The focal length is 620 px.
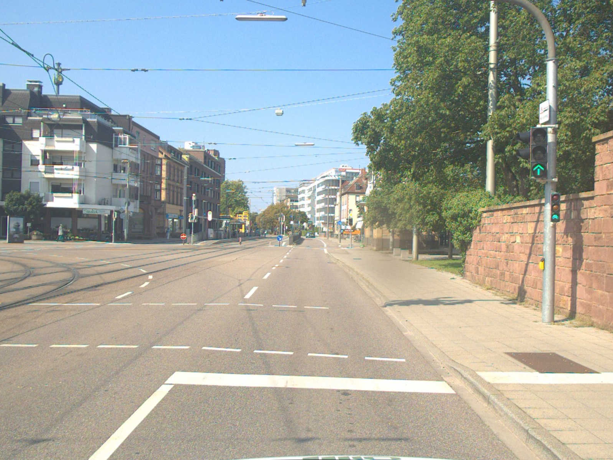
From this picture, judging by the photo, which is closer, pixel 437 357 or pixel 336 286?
pixel 437 357

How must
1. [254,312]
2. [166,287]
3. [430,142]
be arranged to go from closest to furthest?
[254,312] < [166,287] < [430,142]

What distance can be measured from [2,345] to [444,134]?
17100mm

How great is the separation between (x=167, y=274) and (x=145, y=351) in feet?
46.8

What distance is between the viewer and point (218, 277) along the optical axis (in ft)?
66.9

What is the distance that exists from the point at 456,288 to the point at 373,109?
26.5 ft

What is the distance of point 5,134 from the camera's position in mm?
66919

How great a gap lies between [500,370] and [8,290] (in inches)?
513

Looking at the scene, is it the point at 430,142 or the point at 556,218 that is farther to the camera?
the point at 430,142

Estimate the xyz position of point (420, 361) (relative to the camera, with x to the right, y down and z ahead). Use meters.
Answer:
(1.39, 1.53, 7.52)

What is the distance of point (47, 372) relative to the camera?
6.69 meters

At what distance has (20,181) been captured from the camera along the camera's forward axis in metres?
66.6

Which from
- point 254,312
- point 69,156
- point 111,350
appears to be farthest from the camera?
point 69,156

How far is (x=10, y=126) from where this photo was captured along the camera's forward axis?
219 ft

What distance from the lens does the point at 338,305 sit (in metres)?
13.2

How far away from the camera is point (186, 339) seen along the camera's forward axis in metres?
8.57

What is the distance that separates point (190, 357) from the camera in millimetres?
7263

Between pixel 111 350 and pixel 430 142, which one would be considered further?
pixel 430 142

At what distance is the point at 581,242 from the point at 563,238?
2.51 ft

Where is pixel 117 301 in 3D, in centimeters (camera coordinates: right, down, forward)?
(-410, 146, 1350)

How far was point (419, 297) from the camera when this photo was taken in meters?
14.3

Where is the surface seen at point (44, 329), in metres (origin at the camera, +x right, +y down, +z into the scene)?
(-4.01, 1.45, 9.57)

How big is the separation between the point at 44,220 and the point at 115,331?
63048 mm
